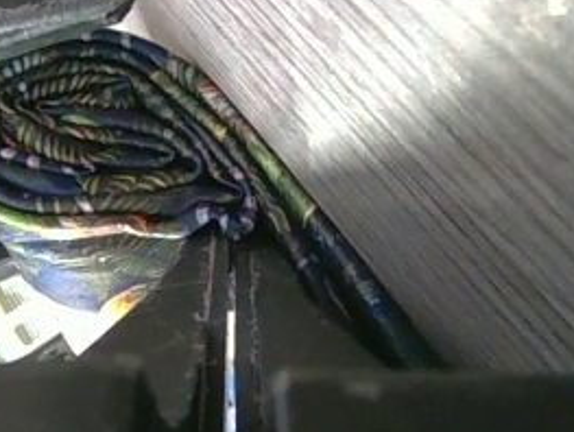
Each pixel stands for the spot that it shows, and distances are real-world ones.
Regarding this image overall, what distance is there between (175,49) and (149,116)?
0.048ft

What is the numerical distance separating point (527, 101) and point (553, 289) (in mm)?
22

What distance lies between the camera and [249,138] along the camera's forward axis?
0.426 feet

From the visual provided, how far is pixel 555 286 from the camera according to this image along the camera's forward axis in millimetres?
78

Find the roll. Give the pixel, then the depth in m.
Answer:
[99,164], 0.133 m

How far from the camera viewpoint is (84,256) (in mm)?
136

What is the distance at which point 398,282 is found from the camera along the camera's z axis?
4.54 inches

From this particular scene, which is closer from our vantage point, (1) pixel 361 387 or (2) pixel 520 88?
(1) pixel 361 387

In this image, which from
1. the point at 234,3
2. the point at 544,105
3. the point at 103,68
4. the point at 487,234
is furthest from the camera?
the point at 103,68

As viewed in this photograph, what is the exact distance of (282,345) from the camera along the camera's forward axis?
0.093 m

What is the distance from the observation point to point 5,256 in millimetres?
167

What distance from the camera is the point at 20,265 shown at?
146 millimetres

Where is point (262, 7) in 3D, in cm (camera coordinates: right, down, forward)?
(-0.3, -2.4, 9.8)

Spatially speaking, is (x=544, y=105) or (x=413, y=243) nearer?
(x=544, y=105)

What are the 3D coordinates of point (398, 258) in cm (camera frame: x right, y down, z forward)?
(1.4, 0.5, 10.9)

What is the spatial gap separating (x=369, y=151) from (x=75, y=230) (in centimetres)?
5.5

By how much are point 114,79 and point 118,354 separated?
0.063 m

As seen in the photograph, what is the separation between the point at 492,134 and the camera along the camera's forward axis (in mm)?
71
